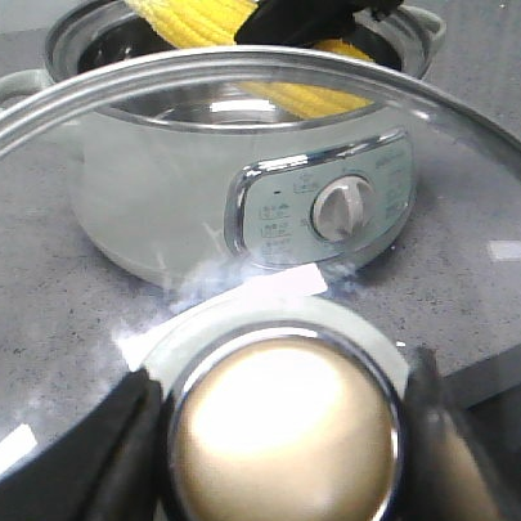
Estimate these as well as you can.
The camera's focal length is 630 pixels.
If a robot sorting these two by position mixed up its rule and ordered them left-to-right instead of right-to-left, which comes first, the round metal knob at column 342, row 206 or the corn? the corn
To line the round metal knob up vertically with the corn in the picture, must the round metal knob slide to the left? yes
